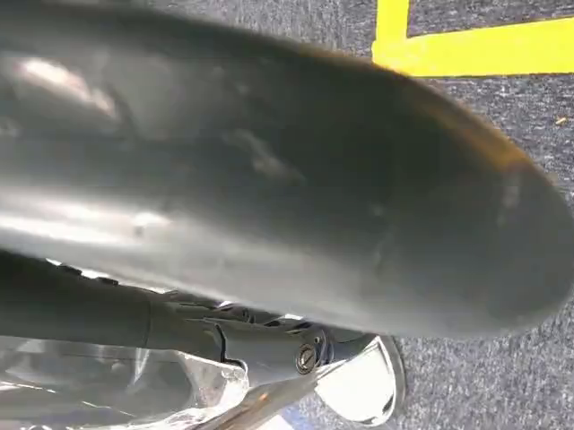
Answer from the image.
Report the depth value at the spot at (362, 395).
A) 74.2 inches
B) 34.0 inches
B
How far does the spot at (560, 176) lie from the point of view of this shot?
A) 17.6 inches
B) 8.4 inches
A
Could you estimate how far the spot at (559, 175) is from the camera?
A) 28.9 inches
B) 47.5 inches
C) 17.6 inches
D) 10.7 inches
C
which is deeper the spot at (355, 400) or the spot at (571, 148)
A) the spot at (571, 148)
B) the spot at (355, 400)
B
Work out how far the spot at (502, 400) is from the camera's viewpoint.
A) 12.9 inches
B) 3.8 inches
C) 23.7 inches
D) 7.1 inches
C
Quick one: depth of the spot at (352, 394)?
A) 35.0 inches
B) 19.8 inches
A
